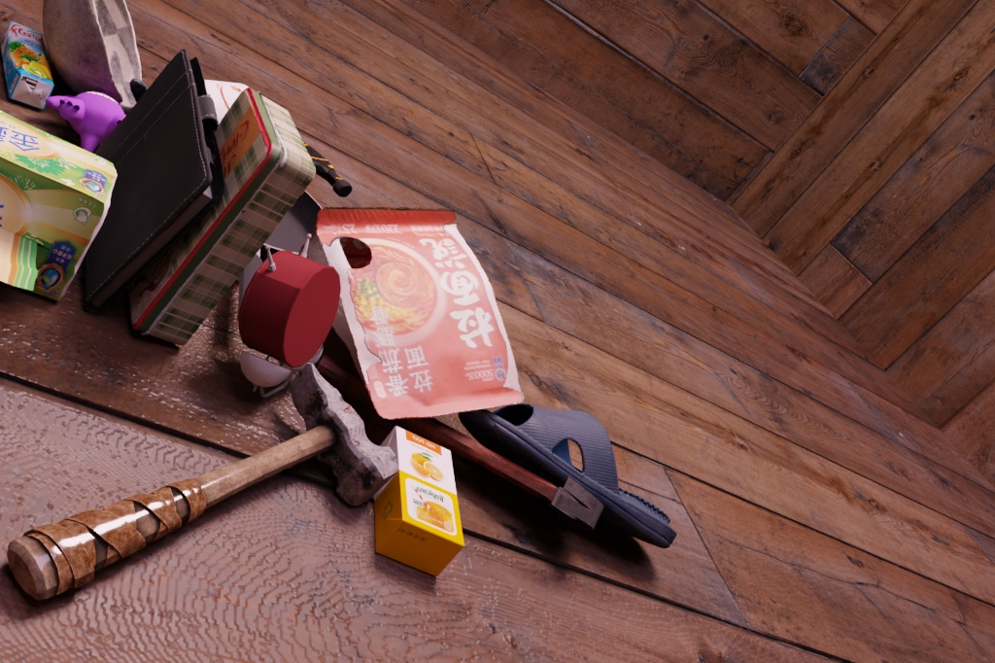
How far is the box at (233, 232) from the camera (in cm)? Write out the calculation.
Endpoints: (285, 108), (163, 341)
True size ≈ 22.0 cm
Apparent size = sqrt((285 - 163)^2 + (341 - 108)^2) = 263 px
Focal length ≈ 890 px
Depth = focal length * true size / apparent size = 890 * 22.0 / 263 = 74.4 cm
